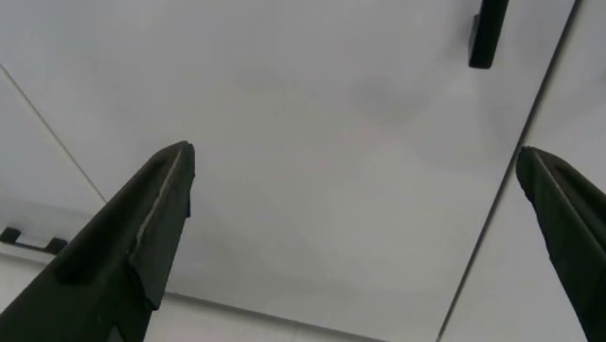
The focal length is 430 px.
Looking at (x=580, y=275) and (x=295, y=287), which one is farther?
(x=295, y=287)

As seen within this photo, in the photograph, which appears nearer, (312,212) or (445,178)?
(445,178)

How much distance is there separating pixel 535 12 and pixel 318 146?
16.6cm

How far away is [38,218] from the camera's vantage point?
0.571 metres

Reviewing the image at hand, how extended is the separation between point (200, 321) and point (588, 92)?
61.4 centimetres

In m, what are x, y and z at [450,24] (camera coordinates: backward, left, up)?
(-0.218, -0.078, 0.077)

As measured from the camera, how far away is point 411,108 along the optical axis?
0.266 metres

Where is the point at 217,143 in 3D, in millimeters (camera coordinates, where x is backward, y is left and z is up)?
(-345, 67, 22)

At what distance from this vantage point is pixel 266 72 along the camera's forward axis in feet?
0.903

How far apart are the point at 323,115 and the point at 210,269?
1.074ft

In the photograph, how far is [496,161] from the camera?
280 millimetres

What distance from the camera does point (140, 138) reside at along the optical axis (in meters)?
0.367

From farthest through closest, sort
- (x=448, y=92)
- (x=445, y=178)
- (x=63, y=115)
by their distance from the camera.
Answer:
(x=63, y=115), (x=445, y=178), (x=448, y=92)

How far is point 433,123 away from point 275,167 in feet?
0.441

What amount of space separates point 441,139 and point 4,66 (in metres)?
0.334

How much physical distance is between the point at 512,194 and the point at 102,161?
360 millimetres

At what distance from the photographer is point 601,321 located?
0.278ft

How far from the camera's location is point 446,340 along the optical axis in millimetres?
514

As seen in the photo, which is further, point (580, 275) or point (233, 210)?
point (233, 210)

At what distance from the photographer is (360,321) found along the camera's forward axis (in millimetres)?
541

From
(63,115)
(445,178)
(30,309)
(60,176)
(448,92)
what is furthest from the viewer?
(60,176)

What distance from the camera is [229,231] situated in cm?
45.6

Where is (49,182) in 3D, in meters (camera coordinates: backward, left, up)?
(-0.480, 0.276, -0.013)
